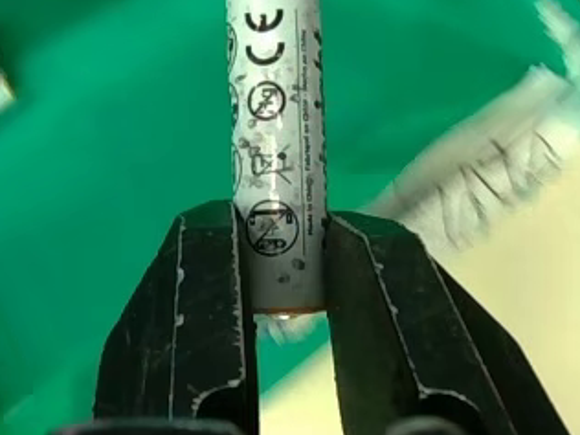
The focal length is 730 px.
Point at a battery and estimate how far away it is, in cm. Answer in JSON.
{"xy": [272, 8], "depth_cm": 10.1}
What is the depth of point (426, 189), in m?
0.11
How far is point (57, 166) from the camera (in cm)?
20.2
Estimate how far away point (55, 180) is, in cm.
20.2
